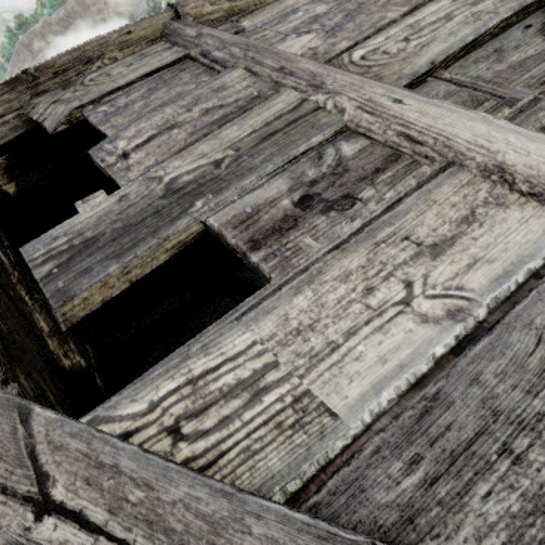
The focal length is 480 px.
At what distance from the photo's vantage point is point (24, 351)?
10.1 ft

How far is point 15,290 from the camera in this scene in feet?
12.4

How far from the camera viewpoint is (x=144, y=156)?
274cm

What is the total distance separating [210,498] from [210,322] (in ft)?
15.2

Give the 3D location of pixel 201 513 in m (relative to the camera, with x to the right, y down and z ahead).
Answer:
(-0.18, 0.58, 1.25)

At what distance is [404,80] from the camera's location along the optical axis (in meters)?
2.65

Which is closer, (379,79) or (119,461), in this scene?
(119,461)

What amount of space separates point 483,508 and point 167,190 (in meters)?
1.92

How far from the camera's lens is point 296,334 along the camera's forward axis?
1.71 metres

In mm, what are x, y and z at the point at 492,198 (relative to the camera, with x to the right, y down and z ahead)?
(893, -313, 1922)

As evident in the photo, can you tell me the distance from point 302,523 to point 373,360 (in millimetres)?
549

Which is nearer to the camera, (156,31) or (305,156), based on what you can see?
(305,156)

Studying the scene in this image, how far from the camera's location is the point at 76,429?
4.77 feet

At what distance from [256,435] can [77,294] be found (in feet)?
3.67

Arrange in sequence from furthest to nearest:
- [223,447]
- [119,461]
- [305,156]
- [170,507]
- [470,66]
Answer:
[470,66]
[305,156]
[223,447]
[119,461]
[170,507]

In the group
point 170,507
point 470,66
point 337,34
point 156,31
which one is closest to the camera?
point 170,507

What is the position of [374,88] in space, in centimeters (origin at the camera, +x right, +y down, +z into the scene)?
(56, -101, 250)

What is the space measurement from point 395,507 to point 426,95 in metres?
1.97

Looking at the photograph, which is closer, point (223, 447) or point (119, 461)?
point (119, 461)

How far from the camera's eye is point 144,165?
8.80ft

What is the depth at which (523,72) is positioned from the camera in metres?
2.54

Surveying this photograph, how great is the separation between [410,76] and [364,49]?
0.46 m

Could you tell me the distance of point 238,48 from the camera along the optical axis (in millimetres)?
3249
